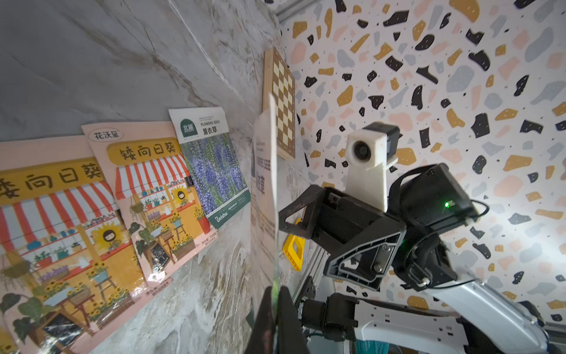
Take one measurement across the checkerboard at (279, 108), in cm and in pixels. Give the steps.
Actual span ≈ 24.6 cm
Edge pixels: (278, 52), (280, 156)
Span in pixels = √((280 - 278)² + (156 - 52)²) = 104 px
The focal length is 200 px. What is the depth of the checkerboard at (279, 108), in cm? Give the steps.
Depth = focal length × actual span / span in pixels = 200 × 24.6 / 104 = 47.3 cm
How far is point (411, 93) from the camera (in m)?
0.56
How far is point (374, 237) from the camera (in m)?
0.17
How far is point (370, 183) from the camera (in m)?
0.20
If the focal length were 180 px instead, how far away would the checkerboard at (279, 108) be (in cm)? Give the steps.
Depth = focal length × actual span / span in pixels = 180 × 24.6 / 104 = 42.6 cm
